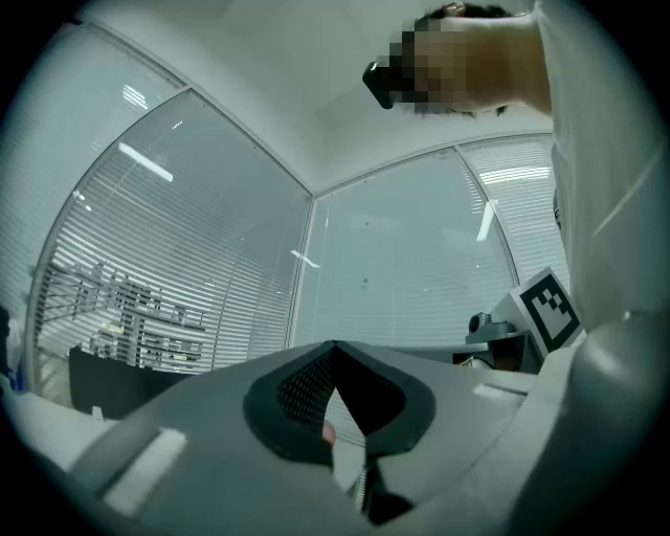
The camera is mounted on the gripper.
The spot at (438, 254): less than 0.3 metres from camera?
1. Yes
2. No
2.

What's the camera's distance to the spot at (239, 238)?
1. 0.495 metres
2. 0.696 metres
2.

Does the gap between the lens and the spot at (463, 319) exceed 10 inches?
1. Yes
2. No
1.

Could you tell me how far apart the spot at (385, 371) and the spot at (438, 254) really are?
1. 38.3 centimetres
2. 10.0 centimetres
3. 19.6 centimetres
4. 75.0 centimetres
4.

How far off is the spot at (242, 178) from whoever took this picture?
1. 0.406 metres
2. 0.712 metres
2.

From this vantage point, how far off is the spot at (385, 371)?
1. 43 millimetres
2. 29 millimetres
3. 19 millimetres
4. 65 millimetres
4.

